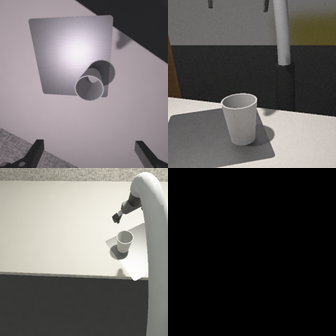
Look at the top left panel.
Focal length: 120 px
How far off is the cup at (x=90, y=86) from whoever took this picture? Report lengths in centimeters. 39.3 centimeters
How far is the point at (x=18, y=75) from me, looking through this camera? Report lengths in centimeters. 44.9 centimeters
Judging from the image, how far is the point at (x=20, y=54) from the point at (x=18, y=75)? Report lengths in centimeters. 8.6 centimeters
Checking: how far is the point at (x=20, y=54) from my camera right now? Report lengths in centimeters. 40.9 centimeters
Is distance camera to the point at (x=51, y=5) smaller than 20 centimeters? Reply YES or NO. NO
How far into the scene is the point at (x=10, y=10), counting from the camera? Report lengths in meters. 0.351 meters
